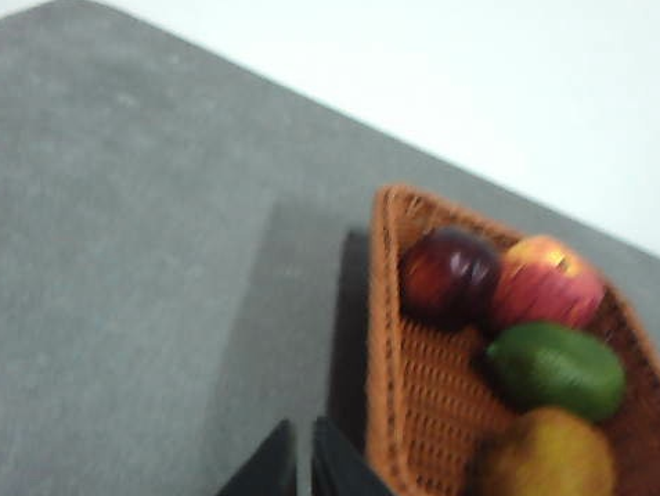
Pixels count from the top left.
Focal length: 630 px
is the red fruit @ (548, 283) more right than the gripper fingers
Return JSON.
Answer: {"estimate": true}
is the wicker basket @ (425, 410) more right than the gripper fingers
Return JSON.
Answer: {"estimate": true}
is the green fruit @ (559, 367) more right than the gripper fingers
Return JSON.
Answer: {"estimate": true}
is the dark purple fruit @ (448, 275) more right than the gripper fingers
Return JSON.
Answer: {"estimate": true}
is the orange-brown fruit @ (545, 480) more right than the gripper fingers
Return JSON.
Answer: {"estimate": true}
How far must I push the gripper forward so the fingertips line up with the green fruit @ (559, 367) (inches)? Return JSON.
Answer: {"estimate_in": 8.2}
